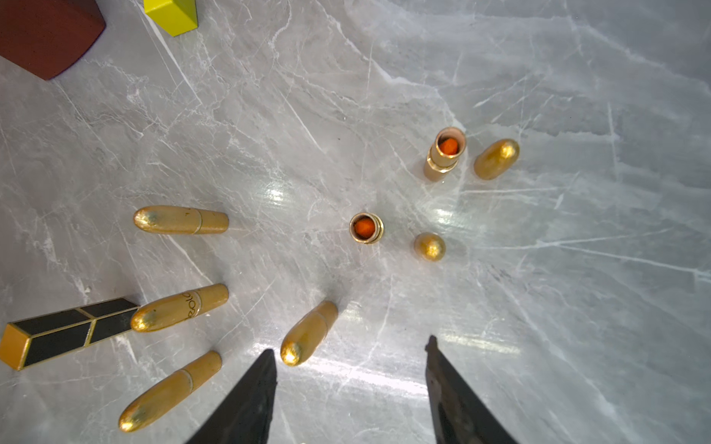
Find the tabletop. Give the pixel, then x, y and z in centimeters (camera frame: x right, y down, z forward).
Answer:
[566,330], at (14.4, 6.9, 17.7)

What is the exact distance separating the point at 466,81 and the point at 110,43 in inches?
14.01

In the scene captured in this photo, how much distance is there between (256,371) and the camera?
0.262ft

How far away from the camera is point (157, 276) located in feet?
0.776

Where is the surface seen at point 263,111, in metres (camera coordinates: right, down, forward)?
(-0.083, -0.092, 0.225)

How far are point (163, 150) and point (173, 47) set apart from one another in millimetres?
97

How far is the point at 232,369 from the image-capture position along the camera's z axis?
0.220 meters

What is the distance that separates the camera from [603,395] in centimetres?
17.2

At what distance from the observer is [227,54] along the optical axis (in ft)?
0.770

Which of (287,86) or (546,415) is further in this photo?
(287,86)

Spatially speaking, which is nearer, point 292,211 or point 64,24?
point 292,211

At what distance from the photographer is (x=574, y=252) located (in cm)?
17.8

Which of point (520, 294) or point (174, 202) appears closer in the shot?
point (520, 294)

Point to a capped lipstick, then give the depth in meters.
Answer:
(308, 331), 0.152 meters

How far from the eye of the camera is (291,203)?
0.216m

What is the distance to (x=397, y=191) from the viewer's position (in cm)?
20.1

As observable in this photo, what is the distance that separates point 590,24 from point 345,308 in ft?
0.869

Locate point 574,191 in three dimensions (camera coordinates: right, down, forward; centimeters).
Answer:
(15.3, -2.0, 18.0)

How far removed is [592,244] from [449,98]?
0.138 m
